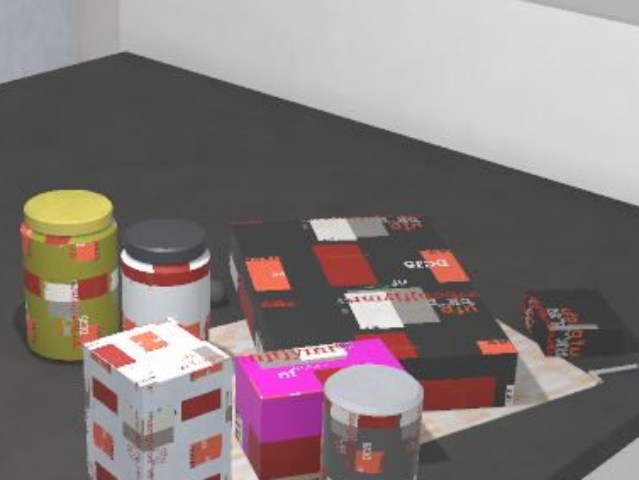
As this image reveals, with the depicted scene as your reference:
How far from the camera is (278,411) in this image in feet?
3.64

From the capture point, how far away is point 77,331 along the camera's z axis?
1280mm

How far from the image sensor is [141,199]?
5.491ft

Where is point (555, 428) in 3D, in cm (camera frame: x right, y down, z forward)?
(20.2, 16.1, 122.9)

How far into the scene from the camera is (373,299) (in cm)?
132.0

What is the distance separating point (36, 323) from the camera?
1.29 metres

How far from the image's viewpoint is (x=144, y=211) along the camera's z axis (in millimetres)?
1641

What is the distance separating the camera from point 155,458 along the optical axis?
0.90m

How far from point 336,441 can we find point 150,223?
0.946 ft

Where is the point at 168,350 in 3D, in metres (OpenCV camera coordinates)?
(-0.097, 0.071, 0.917)

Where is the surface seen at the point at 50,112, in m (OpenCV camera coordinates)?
(-0.367, -0.173, 1.948)

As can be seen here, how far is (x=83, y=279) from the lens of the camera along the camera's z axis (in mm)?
1262

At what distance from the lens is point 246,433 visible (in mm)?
1154
